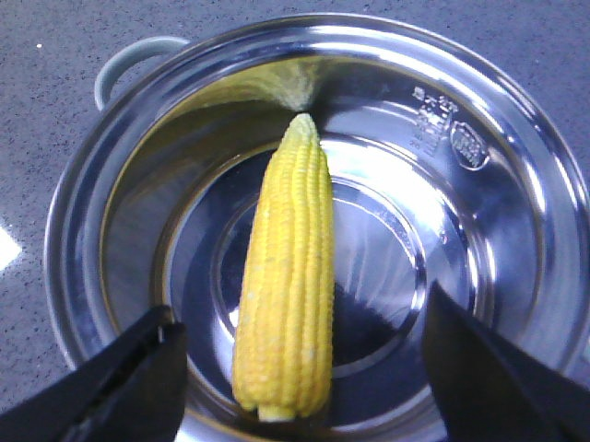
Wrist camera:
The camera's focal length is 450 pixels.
Ignoring left-right and up-down, how far ahead of the fingers along the approach axis is the pot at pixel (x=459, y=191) in metres? Answer in a sentence.
=> To be level with the pot, the gripper must still advance 0.151 m.
Ignoring left-right and up-down, how far ahead of the fingers along the approach axis is the corn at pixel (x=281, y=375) in metres? Answer in a sentence.
=> To be level with the corn, the gripper must still advance 0.065 m.
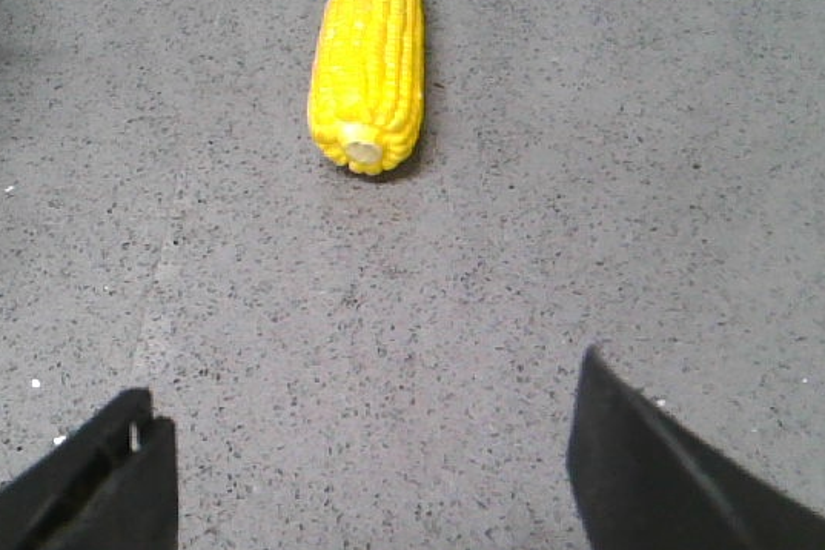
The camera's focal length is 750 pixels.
Ignoring left-right and up-down, how far ahead of the fingers along the approach axis is the corn in metres? Answer in a sentence.
=> To be level with the corn, the gripper must still advance 0.232 m.
